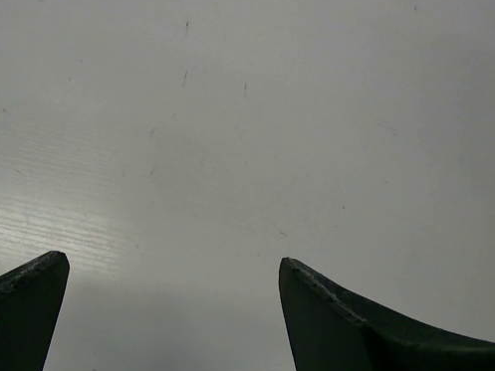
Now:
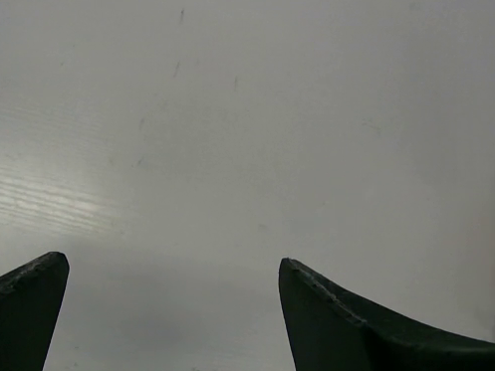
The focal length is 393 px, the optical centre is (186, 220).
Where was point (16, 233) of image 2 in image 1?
[28, 250]
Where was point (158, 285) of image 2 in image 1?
[178, 300]
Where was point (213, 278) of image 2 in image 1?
[235, 289]
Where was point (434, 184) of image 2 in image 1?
[457, 183]
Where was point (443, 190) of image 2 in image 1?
[467, 188]
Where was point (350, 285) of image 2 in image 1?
[379, 292]
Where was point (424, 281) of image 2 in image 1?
[457, 285]
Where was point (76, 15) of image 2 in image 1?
[82, 30]
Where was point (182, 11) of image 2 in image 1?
[187, 22]
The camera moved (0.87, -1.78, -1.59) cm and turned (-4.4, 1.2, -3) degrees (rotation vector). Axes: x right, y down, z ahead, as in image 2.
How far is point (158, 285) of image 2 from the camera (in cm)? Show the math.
Same point in image 1: (178, 300)
Lens distortion: small
Corrected for the turn = (178, 300) rotated by (4.4, -1.2, 3) degrees = (167, 268)
Shift in y = 268 - 285 = -17 px
Pixels from centre = 268 - 220 = 48 px
Depth = (focal length * move down - pixels from centre * move ahead) / shift = (393 * (-1.78) - 48 * (-1.59)) / (-17) = (-699.54 - (-76.32)) / (-17) = -623.22 / (-17) = 36.7 cm
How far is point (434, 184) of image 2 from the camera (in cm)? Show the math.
Same point in image 1: (457, 183)
Lens distortion: small
Corrected for the turn = (457, 183) rotated by (4.4, -1.2, 3) degrees = (450, 167)
Shift in y = 167 - 184 = -17 px
Pixels from centre = 167 - 220 = -53 px
Depth = (focal length * move down - pixels from centre * move ahead) / shift = (393 * (-1.78) - (-53) * (-1.59)) / (-17) = (-699.54 - 84.27) / (-17) = -783.81 / (-17) = 46.1 cm
